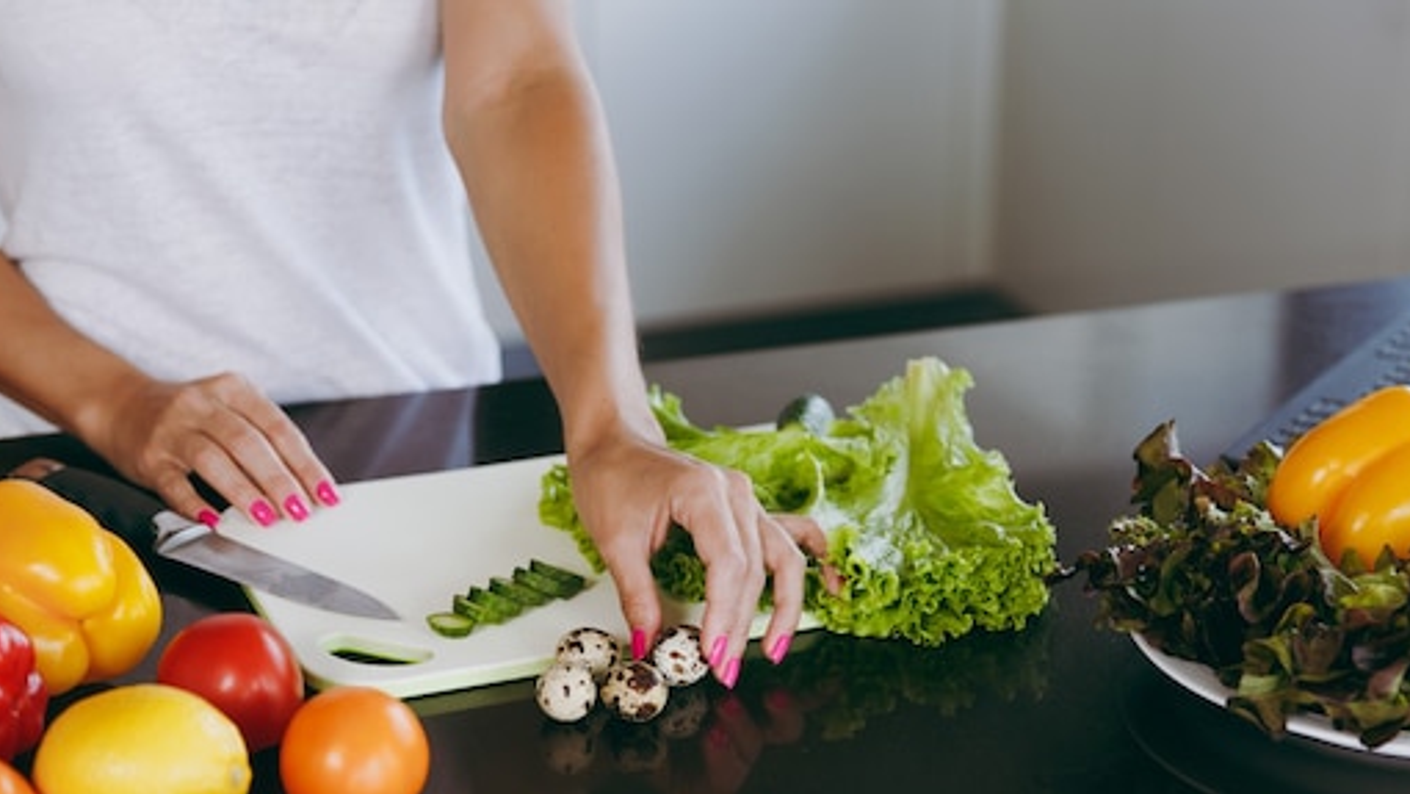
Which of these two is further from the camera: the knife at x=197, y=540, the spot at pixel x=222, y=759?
The knife at x=197, y=540
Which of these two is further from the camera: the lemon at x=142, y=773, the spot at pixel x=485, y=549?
The spot at pixel x=485, y=549
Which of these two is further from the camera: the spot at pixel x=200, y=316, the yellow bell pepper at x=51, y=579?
The spot at pixel x=200, y=316
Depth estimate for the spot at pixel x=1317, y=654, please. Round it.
Around 125 cm
